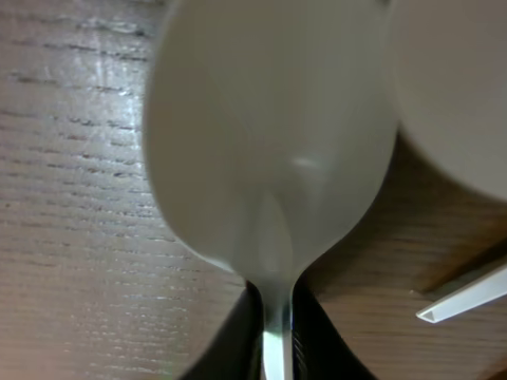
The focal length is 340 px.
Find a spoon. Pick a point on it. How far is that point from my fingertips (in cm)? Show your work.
Where the fingertips would meet: pixel (269, 314), depth ≈ 9.5 cm
Spoon: pixel (269, 136), depth ≈ 6.3 cm
Ahead = object depth - fingertip depth = 6.3 - 9.5 = -3.2 cm
Right of the fingertips ≈ 0.0 cm
Down from the fingertips ≈ -4.4 cm
Total distance = sqrt(ahead^2 + right^2 + down^2) = sqrt((-3.2)^2 + 0.0^2 + (-4.4)^2) = 5.4 cm
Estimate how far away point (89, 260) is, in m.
0.087
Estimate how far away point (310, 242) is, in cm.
7.9
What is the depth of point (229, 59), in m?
0.054
